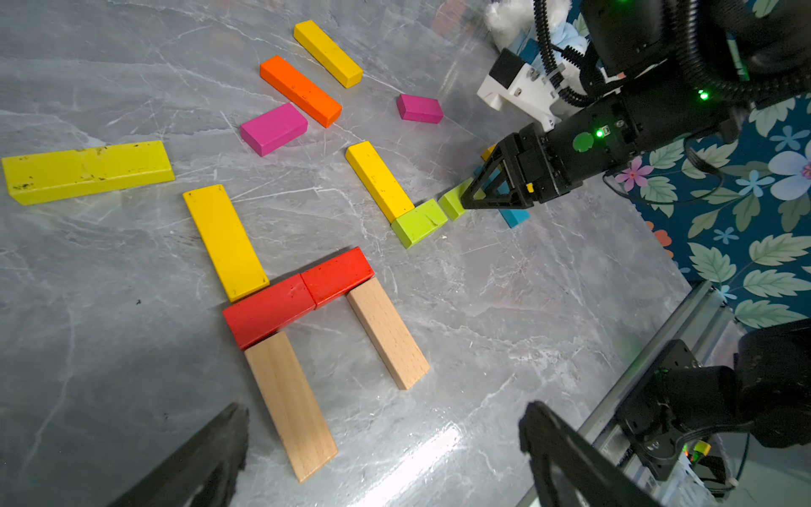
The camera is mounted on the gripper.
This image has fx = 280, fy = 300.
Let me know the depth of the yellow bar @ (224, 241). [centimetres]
22.1 cm
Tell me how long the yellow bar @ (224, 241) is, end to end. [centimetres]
9.1 cm
